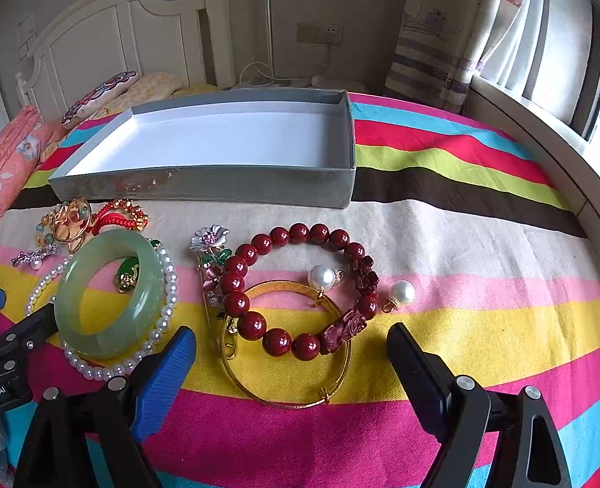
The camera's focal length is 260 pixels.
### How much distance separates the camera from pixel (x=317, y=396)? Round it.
0.10 m

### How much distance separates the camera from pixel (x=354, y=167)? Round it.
0.15 m

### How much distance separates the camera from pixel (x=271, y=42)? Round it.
0.76 m

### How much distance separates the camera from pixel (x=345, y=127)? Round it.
0.22 m

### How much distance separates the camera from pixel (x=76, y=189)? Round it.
0.17 m

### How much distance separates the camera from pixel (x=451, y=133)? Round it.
0.28 m

